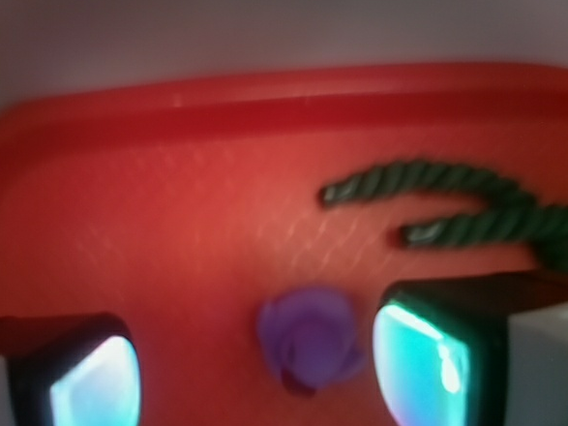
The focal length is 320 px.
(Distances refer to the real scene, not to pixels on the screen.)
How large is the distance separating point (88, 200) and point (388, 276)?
4.41 inches

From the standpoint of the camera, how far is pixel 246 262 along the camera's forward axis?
112 mm

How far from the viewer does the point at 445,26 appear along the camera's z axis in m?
0.113

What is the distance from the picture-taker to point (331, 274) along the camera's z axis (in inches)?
4.46

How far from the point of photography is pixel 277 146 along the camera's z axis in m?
0.117

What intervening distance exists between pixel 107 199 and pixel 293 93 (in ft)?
0.254

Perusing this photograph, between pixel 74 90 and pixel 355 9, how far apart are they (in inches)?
4.13

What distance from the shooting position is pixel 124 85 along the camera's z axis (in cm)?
11.2

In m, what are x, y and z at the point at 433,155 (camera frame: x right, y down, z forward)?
(0.055, -0.021, 0.120)

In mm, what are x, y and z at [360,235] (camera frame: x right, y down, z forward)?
(27, 8, 115)

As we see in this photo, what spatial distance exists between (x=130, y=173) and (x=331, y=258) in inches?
3.12

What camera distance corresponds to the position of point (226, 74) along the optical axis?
115mm

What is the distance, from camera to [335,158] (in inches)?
4.65

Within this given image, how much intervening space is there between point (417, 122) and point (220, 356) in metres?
0.111

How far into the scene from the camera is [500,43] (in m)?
0.119

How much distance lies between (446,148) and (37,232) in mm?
156

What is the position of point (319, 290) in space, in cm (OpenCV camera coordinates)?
(1.3, 2.7, 11.2)

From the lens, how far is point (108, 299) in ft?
0.353
